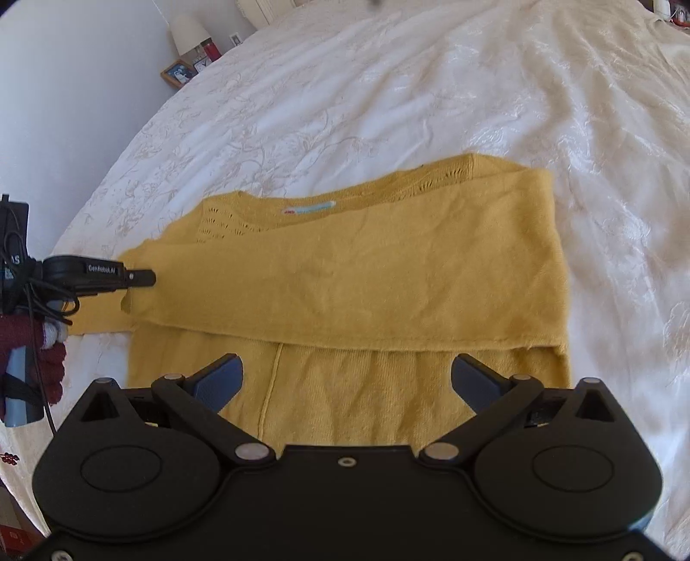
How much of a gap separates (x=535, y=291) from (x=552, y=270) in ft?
0.07

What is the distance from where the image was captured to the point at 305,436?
0.19 meters

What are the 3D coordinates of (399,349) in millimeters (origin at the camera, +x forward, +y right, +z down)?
(203, 33, 42)

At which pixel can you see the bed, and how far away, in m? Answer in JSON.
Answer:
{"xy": [431, 86], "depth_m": 0.347}

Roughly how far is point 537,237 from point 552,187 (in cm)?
6.0

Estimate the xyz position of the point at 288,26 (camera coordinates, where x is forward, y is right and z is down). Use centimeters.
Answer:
(88.1, -22.0, -94.6)

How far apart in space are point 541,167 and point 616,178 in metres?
0.08

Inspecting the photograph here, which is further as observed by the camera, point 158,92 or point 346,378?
point 158,92

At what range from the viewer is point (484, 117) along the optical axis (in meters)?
0.29

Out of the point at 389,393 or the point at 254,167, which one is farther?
the point at 254,167

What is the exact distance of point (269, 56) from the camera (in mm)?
699

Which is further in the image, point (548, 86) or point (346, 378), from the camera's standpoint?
point (548, 86)

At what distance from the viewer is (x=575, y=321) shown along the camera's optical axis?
0.17 metres

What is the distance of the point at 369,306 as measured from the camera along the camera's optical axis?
8.89 inches

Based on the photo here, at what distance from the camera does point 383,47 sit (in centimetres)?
51.3

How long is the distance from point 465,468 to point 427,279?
0.17 m

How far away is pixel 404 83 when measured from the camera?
38.7cm

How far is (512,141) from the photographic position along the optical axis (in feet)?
0.86

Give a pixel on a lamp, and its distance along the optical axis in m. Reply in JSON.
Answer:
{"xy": [187, 32], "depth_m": 1.188}

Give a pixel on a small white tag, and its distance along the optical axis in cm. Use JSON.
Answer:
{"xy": [308, 208], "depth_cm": 30.5}
